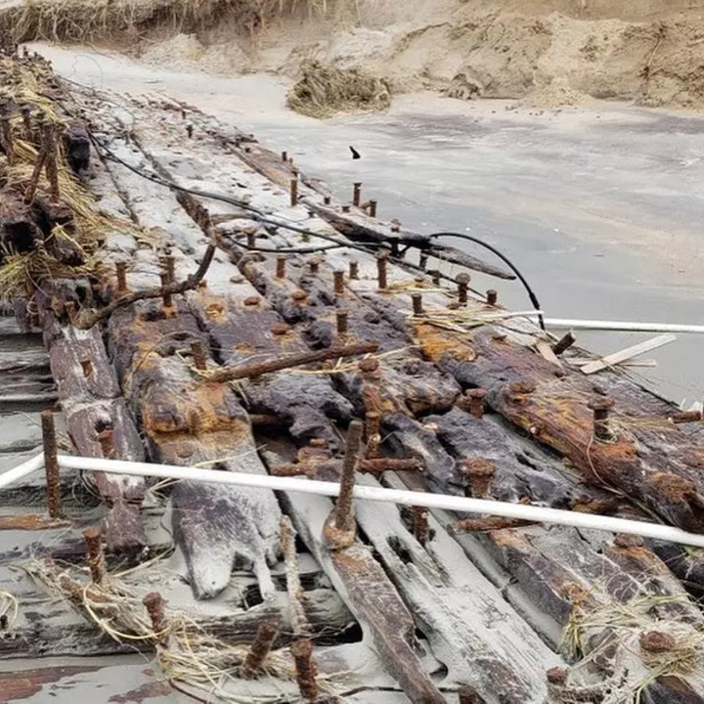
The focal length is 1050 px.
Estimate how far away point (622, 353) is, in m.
4.37
